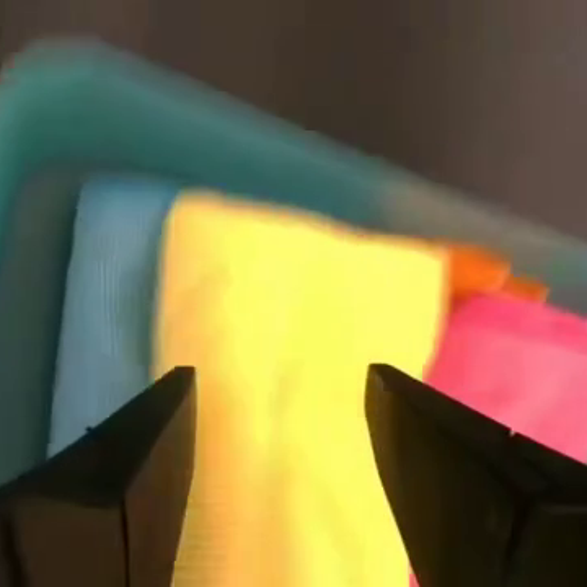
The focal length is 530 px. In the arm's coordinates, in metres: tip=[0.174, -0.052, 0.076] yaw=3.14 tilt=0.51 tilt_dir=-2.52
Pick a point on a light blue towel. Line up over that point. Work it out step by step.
Light blue towel: pixel (105, 310)
Spot straight below the gripper: (232, 365)
Error right in the image ≈ -0.026 m
Error up in the image ≈ 0.012 m
Image right, in the arm's axes = (cos(yaw), sin(yaw)) = (cos(3.14), sin(3.14)) = (-1.000, 0.002)
Image up, in the arm's axes = (-sin(yaw), cos(yaw)) = (-0.002, -1.000)
Move = error right × image right + error up × image up = -0.026 × (-1.000, 0.002) + 0.012 × (-0.002, -1.000) = (0.026, -0.012) m
New position = tip + move = (0.174, -0.052) + (0.026, -0.012) = (0.200, -0.064) m
Length of the move = √(0.026² + (-0.012)²) = 0.029 m
Lined up before moving (within 0.02 m)? 0.029 ≥ 0.02, so no
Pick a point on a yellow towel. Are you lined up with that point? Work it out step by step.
Yellow towel: pixel (274, 310)
Spot straight below the gripper: (232, 365)
Error right in the image ≈ 0.012 m
Error up in the image ≈ 0.013 m
Image right, in the arm's axes = (cos(yaw), sin(yaw)) = (cos(3.14), sin(3.14)) = (-1.000, 0.002)
Image up, in the arm's axes = (-sin(yaw), cos(yaw)) = (-0.002, -1.000)
Move = error right × image right + error up × image up = 0.012 × (-1.000, 0.002) + 0.013 × (-0.002, -1.000) = (-0.012, -0.013) m
New position = tip + move = (0.174, -0.052) + (-0.012, -0.013) = (0.162, -0.065) m
Length of the move = √((-0.012)² + (-0.013)²) = 0.018 m
Lined up (within 0.02 m)? 0.018 < 0.02, so yes
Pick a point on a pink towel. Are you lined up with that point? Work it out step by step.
Pink towel: pixel (520, 359)
Spot straight below the gripper: (232, 365)
Error right in the image ≈ 0.106 m
Error up in the image ≈ -0.007 m
Image right, in the arm's axes = (cos(yaw), sin(yaw)) = (cos(3.14), sin(3.14)) = (-1.000, 0.002)
Image up, in the arm's axes = (-sin(yaw), cos(yaw)) = (-0.002, -1.000)
Move = error right × image right + error up × image up = 0.106 × (-1.000, 0.002) + (-0.007) × (-0.002, -1.000) = (-0.106, 0.007) m
New position = tip + move = (0.174, -0.052) + (-0.106, 0.007) = (0.068, -0.045) m
Length of the move = √((-0.106)² + 0.007²) = 0.106 m
Lined up (within 0.02 m)? 0.106 ≥ 0.02, so no
